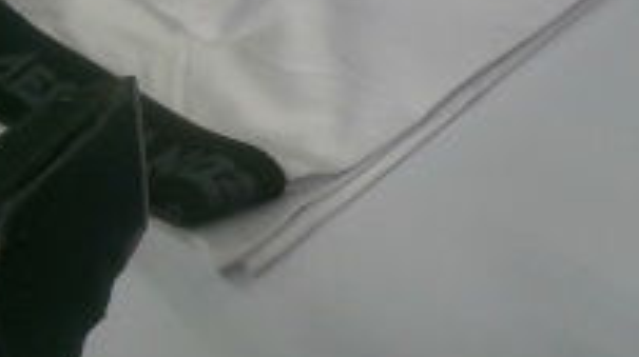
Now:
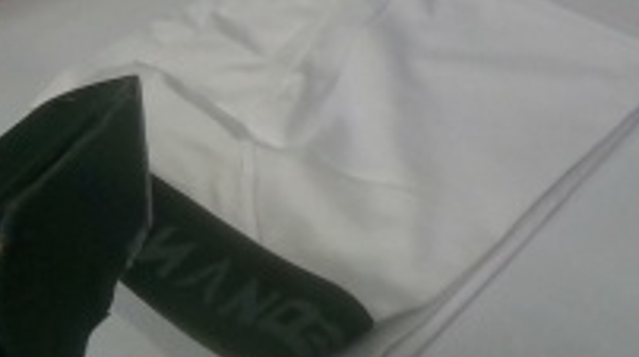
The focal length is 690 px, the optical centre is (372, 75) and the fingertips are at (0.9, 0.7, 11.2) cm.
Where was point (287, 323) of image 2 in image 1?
[201, 171]
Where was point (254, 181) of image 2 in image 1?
[186, 67]
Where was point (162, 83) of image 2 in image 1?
out of view
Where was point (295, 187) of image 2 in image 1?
[226, 73]
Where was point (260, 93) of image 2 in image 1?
out of view
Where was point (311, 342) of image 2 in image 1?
[222, 186]
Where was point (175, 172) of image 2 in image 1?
[109, 58]
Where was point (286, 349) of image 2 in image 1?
[197, 190]
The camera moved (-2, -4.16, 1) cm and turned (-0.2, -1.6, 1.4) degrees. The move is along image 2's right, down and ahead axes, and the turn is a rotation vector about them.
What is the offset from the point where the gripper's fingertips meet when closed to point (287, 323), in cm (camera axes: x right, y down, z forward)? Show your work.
In image 1: (201, 171)
Lens distortion: small
With the camera's turn undone = (201, 171) rotated by (0.2, 1.6, -1.4) degrees = (224, 172)
Disparity in y = 172 − 323 = -151 px
Pixels from centre = 172 − 75 = 97 px
Depth = (focal length × move down − pixels from centre × move ahead) / disparity = (690 × (-4.16) − 97 × 1) / (-151) = (-2870.4 − 97) / (-151) = -2967.4 / (-151) = 19.7 cm
Right of the camera = (x − centre x) × depth / focal length = (287 − 372) × 19.7 / 690 = -2.4 cm
Down from the camera = (y − centre y) × depth / focal length = (323 − 75) × 19.7 / 690 = 7.1 cm
From the fingertips = (right, down, depth) − fingertips = (-2.4, 7.1, 19.7) − (0.9, 0.7, 11.2) = (-3.3, 6.4, 8.5) cm
Would the fingertips close on that exact spot? no
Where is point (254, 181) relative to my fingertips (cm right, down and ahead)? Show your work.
In image 1: (186, 67)
Lens distortion: small
With the camera's turn undone = (186, 67) rotated by (0.2, 1.6, -1.4) degrees = (206, 69)
Disparity in y = 69 − 181 = -112 px
Pixels from centre = 69 − 75 = -6 px
Depth = (focal length × move down − pixels from centre × move ahead) / disparity = (690 × (-4.16) − (-6) × 1) / (-112) = (-2870.4 − (-6)) / (-112) = -2864.4 / (-112) = 25.6 cm
Right of the camera = (x − centre x) × depth / focal length = (254 − 372) × 25.6 / 690 = -4.4 cm
Down from the camera = (y − centre y) × depth / focal length = (181 − 75) × 25.6 / 690 = 3.9 cm
From the fingertips = (right, down, depth) − fingertips = (-4.4, 3.9, 25.6) − (0.9, 0.7, 11.2) = (-5.3, 3.2, 14.4) cm
Would the fingertips close on that exact spot? no
